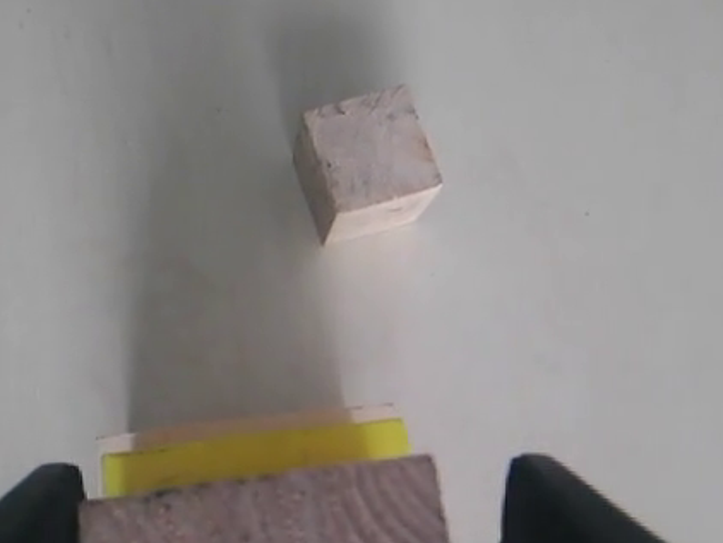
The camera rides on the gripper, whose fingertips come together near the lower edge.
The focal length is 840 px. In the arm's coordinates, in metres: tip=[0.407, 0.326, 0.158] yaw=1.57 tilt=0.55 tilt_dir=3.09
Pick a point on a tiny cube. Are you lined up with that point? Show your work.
Tiny cube: at (365, 165)
Going straight down, the gripper lands at: (295, 525)
Gap right in the image ≈ 0.033 m
Gap up in the image ≈ 0.107 m
Image right, in the arm's axes = (cos(yaw), sin(yaw)) = (cos(1.57), sin(1.57)) = (0.001, 1.000)
Image up, in the arm's axes = (-sin(yaw), cos(yaw)) = (-1.000, 0.001)
Move = gap right × image right + gap up × image up = 0.033 × (0.001, 1.000) + 0.107 × (-1.000, 0.001) = (-0.107, 0.033) m
Target = tip + move = (0.407, 0.326) + (-0.107, 0.033) = (0.300, 0.359) m
Distance to move = √((-0.107)² + 0.033²) = 0.112 m
Lined up (within 0.02 m)? 0.112 ≥ 0.02, so no
